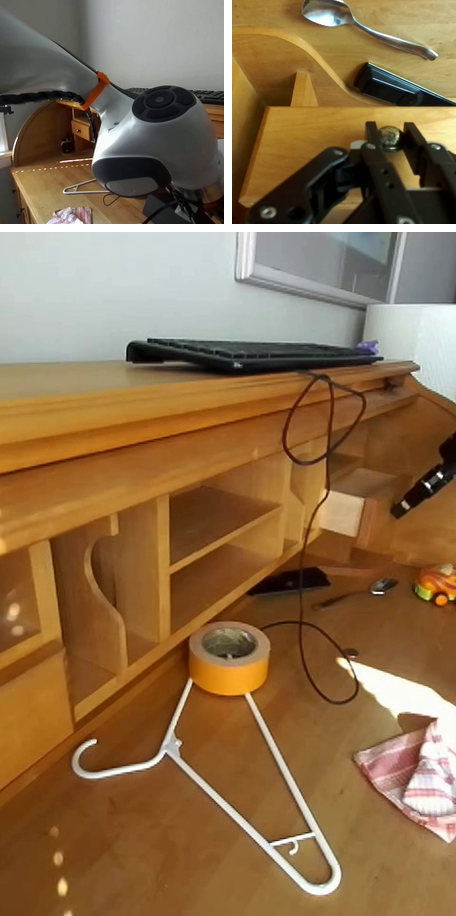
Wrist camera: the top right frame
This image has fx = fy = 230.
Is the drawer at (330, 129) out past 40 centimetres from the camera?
no
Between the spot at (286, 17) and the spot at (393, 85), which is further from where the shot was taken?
Probably the spot at (393, 85).
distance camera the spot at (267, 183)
Close to 15.9 centimetres.
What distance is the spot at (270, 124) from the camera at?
Its depth is about 18.9 centimetres.
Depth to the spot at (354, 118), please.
Estimated at 18.9 centimetres.
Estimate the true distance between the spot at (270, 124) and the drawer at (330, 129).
5.0 centimetres
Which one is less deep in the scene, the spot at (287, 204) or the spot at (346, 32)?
The spot at (287, 204) is closer.
